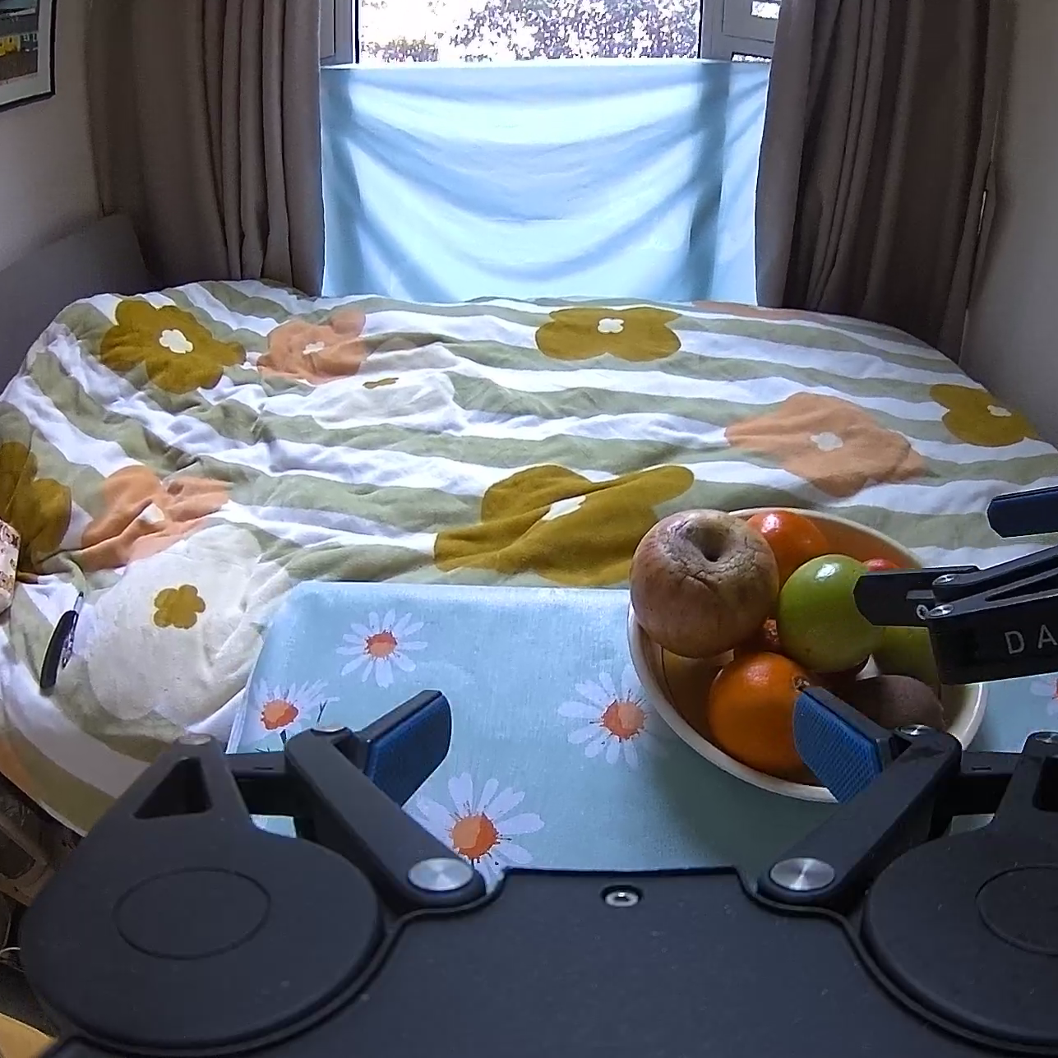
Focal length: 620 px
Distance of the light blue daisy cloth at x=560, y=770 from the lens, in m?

~0.282 m

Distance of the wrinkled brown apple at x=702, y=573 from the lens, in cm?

~26.9 cm

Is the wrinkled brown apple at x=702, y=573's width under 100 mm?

yes

